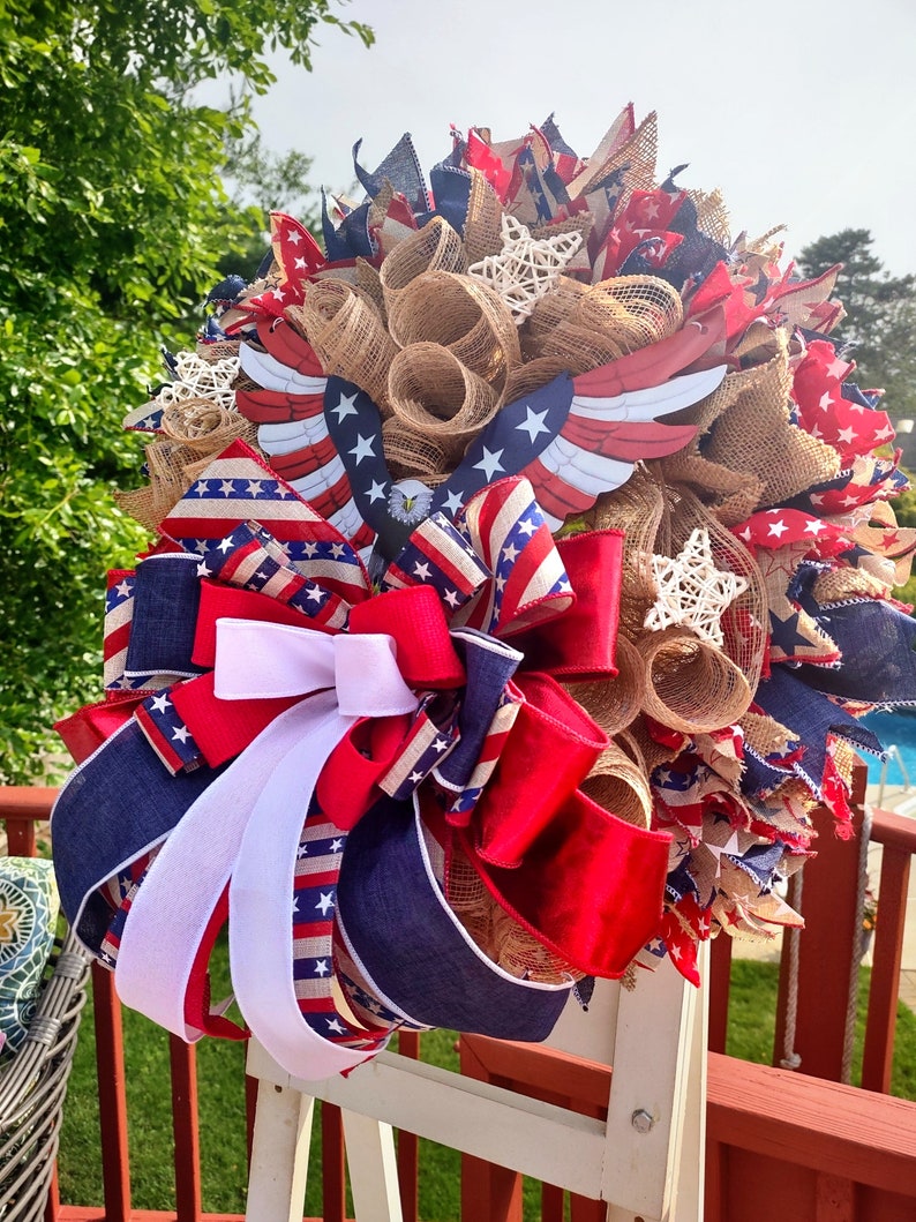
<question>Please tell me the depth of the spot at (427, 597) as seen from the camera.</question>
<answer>~100.1 cm</answer>
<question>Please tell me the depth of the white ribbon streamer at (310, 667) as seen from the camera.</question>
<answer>~107.7 cm</answer>
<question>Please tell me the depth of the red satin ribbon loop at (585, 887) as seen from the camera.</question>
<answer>~98.0 cm</answer>
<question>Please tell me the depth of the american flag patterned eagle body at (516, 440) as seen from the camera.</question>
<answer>~108.9 cm</answer>
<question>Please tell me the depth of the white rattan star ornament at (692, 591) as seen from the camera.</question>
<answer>~105.1 cm</answer>
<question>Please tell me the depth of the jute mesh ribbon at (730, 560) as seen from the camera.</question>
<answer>~109.1 cm</answer>
